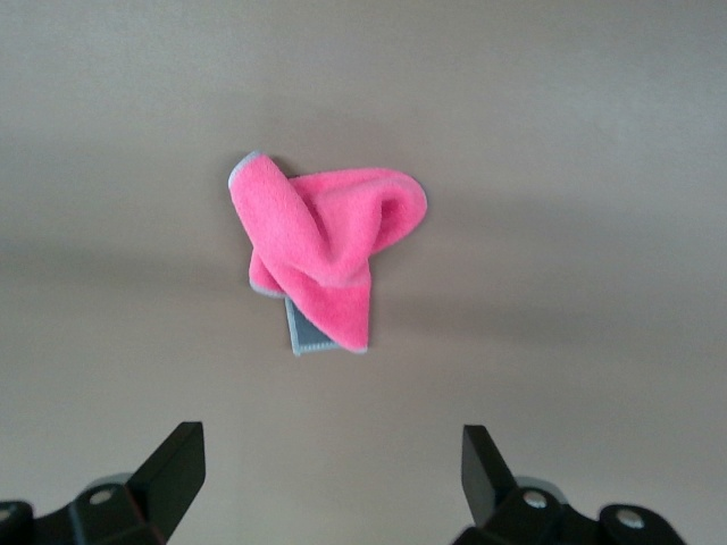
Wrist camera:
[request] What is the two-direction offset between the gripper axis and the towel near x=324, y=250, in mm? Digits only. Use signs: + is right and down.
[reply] [-19, -58]
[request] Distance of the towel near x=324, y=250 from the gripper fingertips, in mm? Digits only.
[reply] 183
